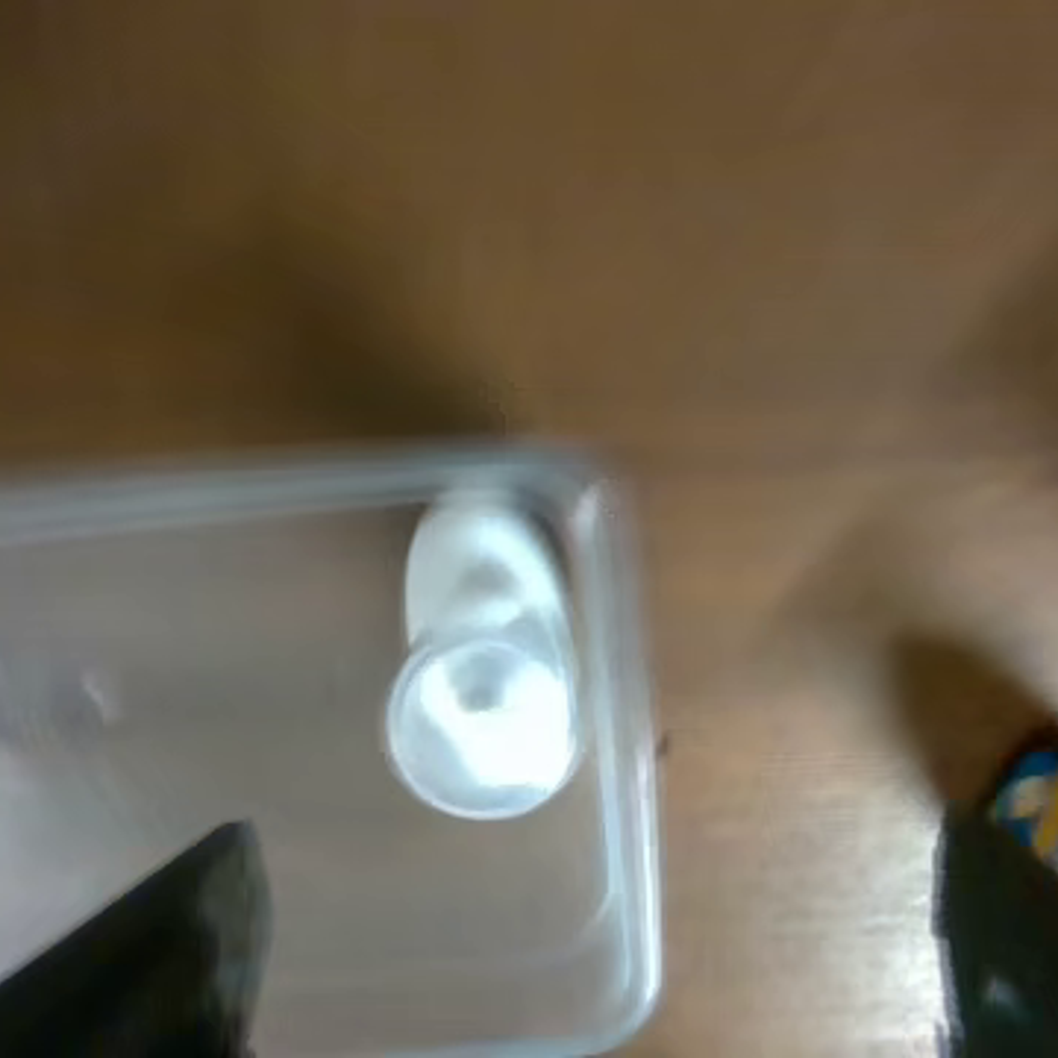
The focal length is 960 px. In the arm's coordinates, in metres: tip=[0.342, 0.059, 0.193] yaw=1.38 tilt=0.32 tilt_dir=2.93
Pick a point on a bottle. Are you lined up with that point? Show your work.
Bottle: pixel (486, 662)
Where the gripper would land: (564, 683)
Error right in the picture: about -0.012 m
Error up in the picture: about 0.006 m
Picture right, in the arm's axes = (cos(yaw), sin(yaw)) = (cos(1.38), sin(1.38)) = (0.190, 0.982)
Picture up, in the arm's axes = (-sin(yaw), cos(yaw)) = (-0.982, 0.190)
Move = error right * picture right + error up * picture up = -0.012 * (0.190, 0.982) + 0.006 * (-0.982, 0.190) = (-0.008, -0.011) m
Target = tip + move = (0.342, 0.059) + (-0.008, -0.011) = (0.334, 0.048) m
Length of the move = sqrt((-0.008)^2 + (-0.011)^2) = 0.014 m
Lined up (within 0.02 m)? 0.014 < 0.02, so yes
